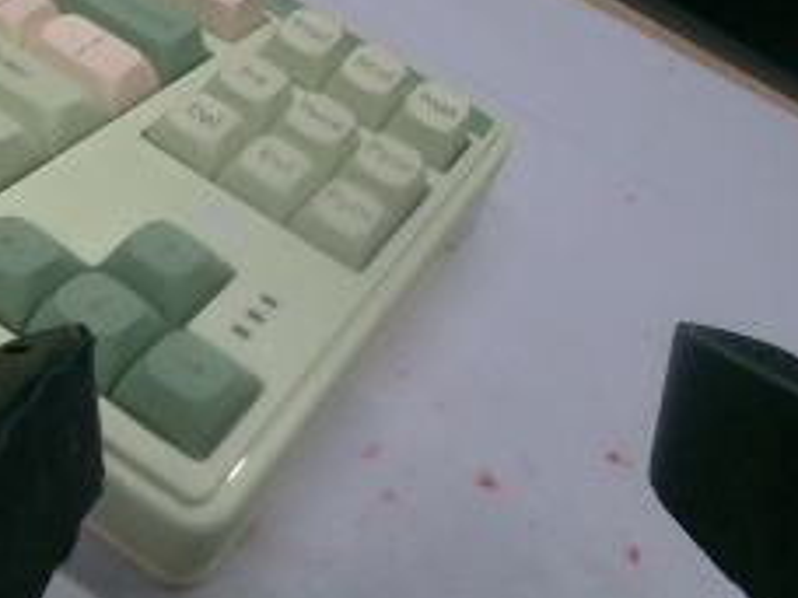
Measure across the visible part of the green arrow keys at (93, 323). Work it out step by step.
Actual span ≈ 1.6 cm
Endpoints: (60, 292), (131, 359)
Span in pixels = √((131 - 60)² + (359 - 292)²) = 98 px
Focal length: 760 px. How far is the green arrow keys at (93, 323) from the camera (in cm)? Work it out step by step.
Distance from the camera = focal length × actual span / span in pixels = 760 × 1.6 / 98 = 12.4 cm
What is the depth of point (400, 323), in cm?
19.4
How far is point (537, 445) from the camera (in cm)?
18.4
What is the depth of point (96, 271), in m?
0.142
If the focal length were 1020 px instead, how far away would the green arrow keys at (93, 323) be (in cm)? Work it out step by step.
Distance from the camera = focal length × actual span / span in pixels = 1020 × 1.6 / 98 = 16.7 cm
